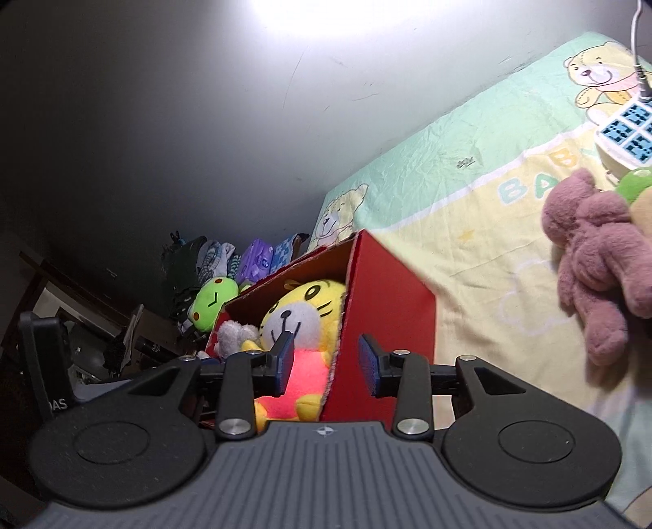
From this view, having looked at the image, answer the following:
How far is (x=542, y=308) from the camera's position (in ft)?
0.720

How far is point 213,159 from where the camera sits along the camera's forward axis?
2.508ft

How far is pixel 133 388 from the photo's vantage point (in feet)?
0.211

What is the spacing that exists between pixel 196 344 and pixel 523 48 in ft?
3.890

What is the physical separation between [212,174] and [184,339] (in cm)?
66.6

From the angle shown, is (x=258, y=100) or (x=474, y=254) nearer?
(x=474, y=254)

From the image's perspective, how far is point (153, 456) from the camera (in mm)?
41

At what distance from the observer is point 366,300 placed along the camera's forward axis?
23.9 centimetres

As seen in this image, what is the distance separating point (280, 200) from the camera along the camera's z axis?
2.758ft

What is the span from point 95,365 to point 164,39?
164.96 inches

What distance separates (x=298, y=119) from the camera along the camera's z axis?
63.0cm

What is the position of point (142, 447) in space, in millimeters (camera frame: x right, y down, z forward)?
(-36, 35, 43)

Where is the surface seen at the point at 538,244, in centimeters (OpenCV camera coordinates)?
(21.3, -2.0, 25.2)

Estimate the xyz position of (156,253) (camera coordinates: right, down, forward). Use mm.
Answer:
(-774, -50, 1226)

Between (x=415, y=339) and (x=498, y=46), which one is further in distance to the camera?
(x=498, y=46)

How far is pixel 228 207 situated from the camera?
90.3 cm

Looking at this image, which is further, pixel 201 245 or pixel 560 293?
pixel 201 245

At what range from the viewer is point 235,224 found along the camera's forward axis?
0.961m

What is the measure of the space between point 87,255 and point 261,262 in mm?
1484

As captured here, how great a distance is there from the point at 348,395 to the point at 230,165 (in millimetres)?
734

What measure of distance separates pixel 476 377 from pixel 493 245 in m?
0.273

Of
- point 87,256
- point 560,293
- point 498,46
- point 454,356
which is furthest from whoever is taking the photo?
point 87,256

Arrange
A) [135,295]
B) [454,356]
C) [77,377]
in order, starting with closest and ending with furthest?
[454,356], [135,295], [77,377]
